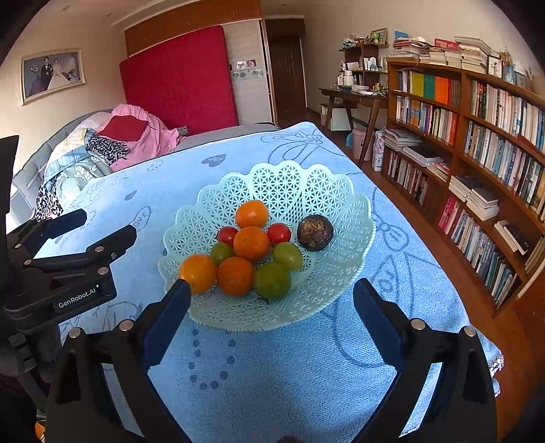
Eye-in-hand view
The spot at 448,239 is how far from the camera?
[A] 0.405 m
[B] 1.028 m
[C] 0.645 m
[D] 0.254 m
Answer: B
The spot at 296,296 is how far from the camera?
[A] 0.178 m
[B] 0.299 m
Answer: A
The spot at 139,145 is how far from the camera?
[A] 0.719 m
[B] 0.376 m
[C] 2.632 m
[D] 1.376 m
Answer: D
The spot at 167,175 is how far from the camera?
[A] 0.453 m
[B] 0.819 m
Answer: A
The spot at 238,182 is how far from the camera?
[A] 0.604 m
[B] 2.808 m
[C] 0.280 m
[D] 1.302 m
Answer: C
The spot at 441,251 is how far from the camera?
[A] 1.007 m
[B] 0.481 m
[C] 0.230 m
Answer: A
